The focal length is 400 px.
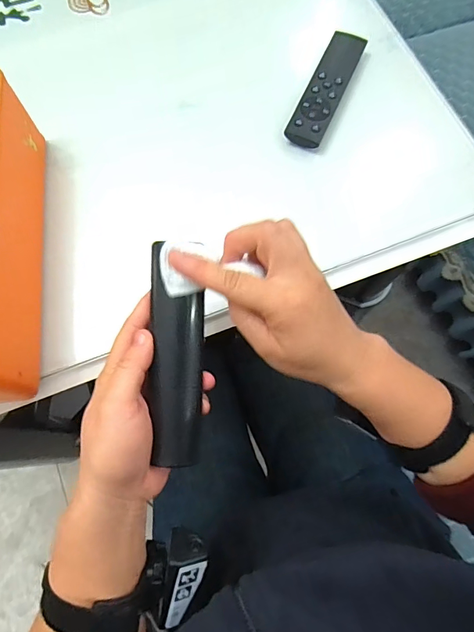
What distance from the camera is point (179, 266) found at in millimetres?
262

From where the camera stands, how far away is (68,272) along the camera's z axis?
1.211 feet

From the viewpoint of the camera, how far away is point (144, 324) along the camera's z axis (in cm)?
27.9

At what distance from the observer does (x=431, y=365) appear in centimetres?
104.8

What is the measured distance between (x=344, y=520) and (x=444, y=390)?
182mm

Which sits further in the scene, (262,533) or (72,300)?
(262,533)

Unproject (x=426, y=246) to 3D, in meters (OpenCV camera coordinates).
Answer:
(0.189, -0.070, 0.400)

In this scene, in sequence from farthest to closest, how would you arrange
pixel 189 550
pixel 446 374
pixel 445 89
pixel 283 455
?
pixel 446 374
pixel 445 89
pixel 283 455
pixel 189 550

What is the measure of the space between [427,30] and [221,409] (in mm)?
927

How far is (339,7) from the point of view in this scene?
45.4 centimetres

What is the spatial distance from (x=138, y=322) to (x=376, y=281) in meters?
0.46

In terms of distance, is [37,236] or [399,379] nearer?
[399,379]

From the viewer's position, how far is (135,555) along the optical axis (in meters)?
0.28

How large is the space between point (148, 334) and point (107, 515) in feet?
0.39

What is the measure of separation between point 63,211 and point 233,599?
1.153 feet

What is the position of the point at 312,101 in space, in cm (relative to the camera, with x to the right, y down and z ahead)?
(7.6, -21.5, 40.2)

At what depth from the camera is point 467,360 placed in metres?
1.01

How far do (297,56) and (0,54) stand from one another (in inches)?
13.16

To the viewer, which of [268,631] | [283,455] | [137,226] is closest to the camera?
[268,631]

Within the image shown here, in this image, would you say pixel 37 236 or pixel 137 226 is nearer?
pixel 37 236

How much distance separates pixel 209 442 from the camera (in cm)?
50.8

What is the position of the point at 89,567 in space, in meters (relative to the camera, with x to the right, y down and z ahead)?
(-0.093, 0.159, 0.253)

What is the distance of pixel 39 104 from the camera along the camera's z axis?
1.424 ft
